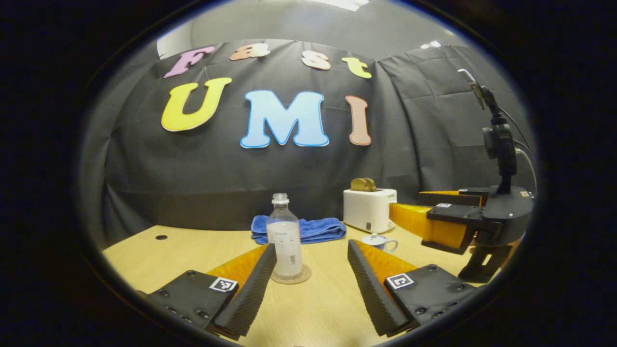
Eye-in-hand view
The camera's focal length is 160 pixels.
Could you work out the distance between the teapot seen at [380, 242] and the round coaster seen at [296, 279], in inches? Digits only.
7.8
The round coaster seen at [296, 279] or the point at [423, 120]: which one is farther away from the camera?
point at [423, 120]
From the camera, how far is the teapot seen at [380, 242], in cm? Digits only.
27.6
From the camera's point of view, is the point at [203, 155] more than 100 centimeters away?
no
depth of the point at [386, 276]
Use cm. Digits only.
6.9
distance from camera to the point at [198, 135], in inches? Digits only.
19.6
